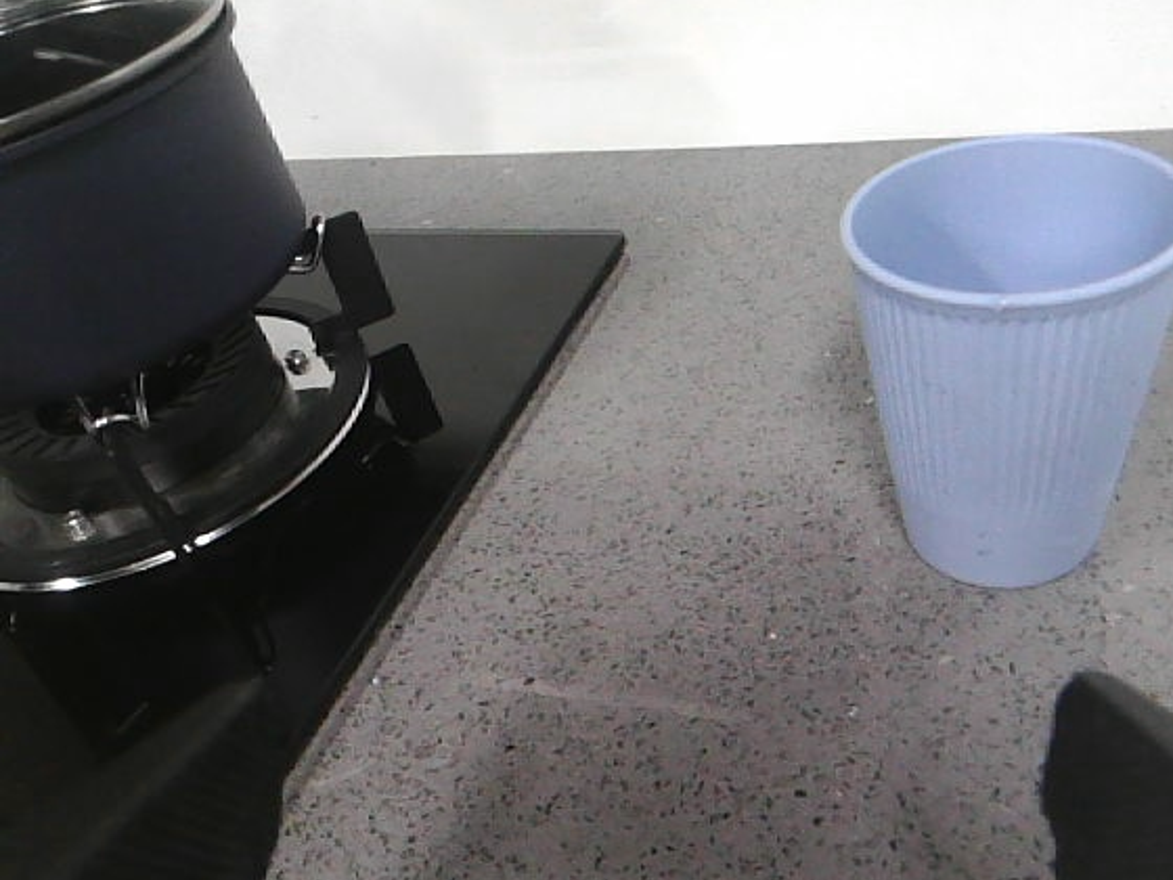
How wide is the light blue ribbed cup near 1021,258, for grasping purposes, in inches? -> The span of the light blue ribbed cup near 1021,258 from edge to edge is 2.9 inches.
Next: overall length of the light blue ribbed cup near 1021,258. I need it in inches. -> In real life, the light blue ribbed cup near 1021,258 is about 4.7 inches long.
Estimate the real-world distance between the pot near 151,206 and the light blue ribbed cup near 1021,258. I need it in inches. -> The Euclidean distance from the pot near 151,206 to the light blue ribbed cup near 1021,258 measures 10.5 inches.
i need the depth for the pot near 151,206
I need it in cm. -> Relative to the camera, the pot near 151,206 sits at a depth of 32.8 centimetres.
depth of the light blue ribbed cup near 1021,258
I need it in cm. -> In this image, the depth of the light blue ribbed cup near 1021,258 is roughly 29.0 centimetres.
